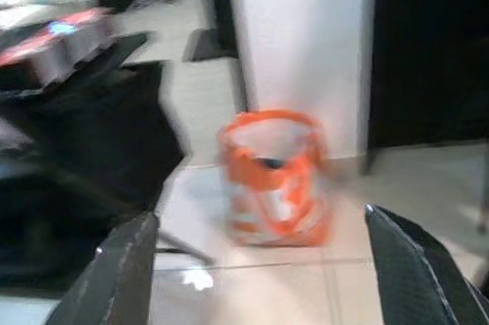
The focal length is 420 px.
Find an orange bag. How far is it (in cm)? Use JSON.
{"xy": [275, 177], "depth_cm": 105.5}
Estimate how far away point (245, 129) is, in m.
1.218
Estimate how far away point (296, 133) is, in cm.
119.9
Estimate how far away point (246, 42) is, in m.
1.079
